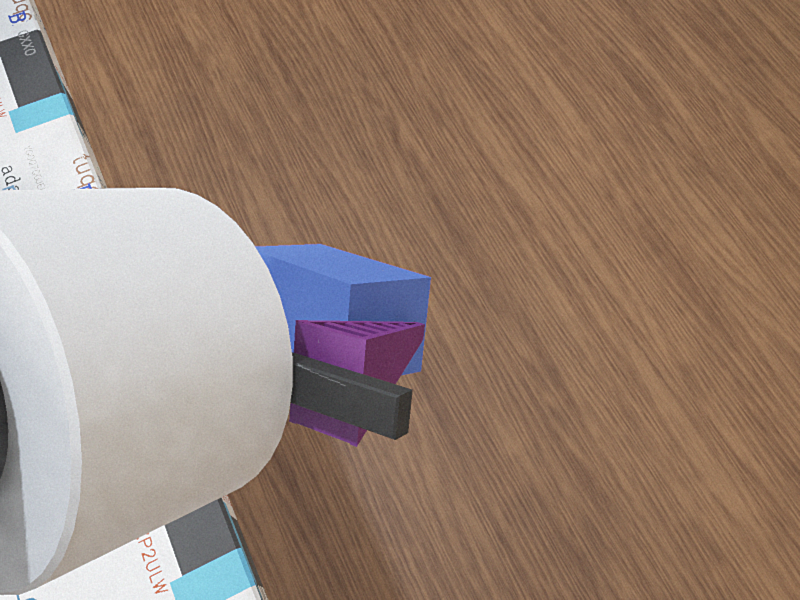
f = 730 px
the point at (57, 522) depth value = 12.2 centimetres
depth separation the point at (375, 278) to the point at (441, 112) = 107.5 centimetres
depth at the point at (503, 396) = 106.8 centimetres
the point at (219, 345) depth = 14.2 centimetres
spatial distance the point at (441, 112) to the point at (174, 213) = 117.9 centimetres
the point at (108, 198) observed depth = 14.8 centimetres
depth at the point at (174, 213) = 15.3 centimetres
